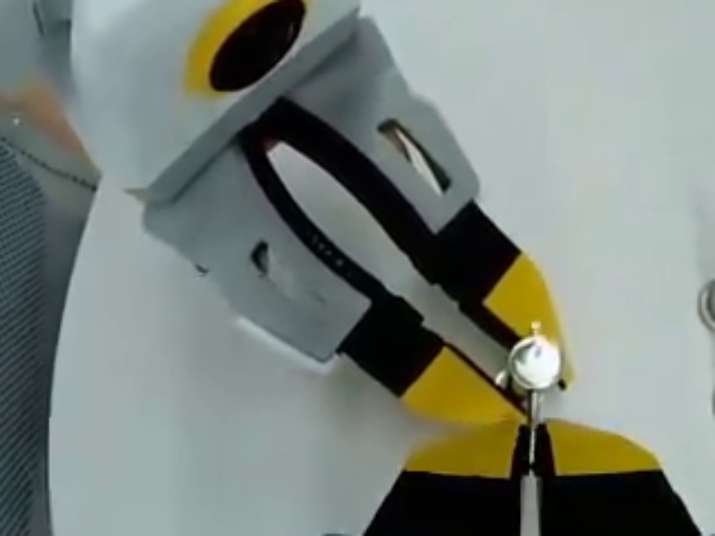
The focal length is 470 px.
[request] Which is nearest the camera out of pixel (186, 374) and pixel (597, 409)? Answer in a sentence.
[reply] Pixel (597, 409) is closer.
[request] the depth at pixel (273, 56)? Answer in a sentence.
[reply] It's roughly 0.085 metres from the lens.
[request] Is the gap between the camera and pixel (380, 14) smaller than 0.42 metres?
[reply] Yes.
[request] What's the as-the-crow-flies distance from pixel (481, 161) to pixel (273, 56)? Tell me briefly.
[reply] Around 0.135 metres, point to point.
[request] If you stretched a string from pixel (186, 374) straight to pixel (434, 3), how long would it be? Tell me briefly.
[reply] Around 0.238 metres.
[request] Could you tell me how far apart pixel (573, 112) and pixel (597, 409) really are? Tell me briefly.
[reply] roughly 0.137 metres
